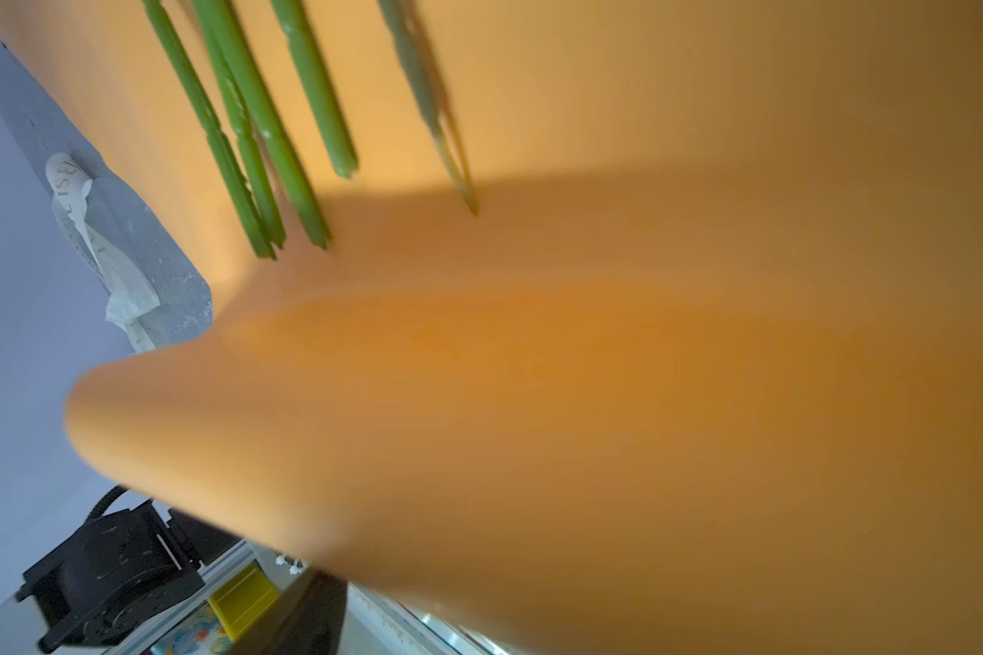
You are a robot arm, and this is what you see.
Q1. left or right of the jaws: the paper seen at <133, 298>
A1. left

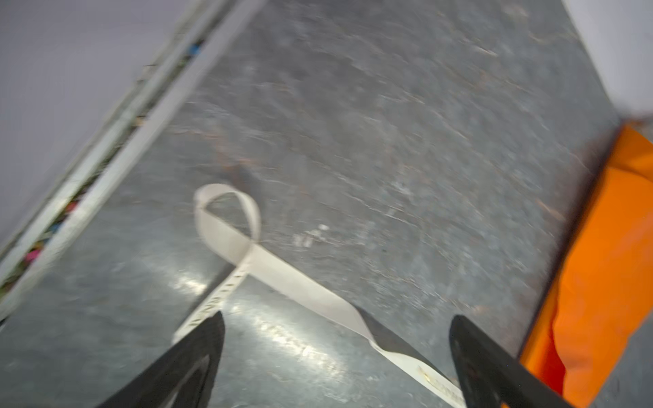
Q2. left or right of the jaws: the cream ribbon seen at <239, 248>
A2. left

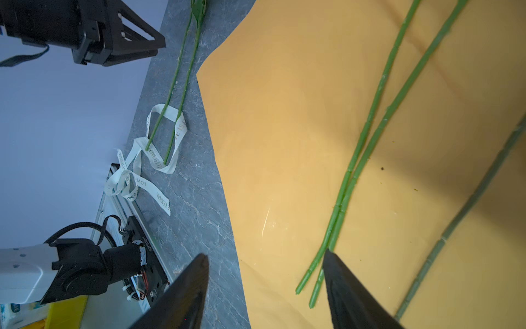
Q3. left or right of the jaws: the stem seen at <435, 251>
A3. right

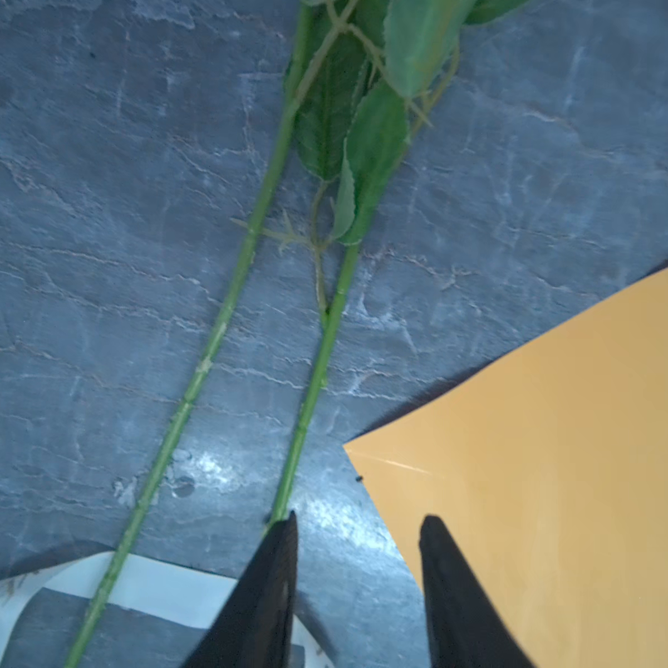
Q4. left or right of the jaws: the orange paper sheet seen at <646, 471>
A4. right

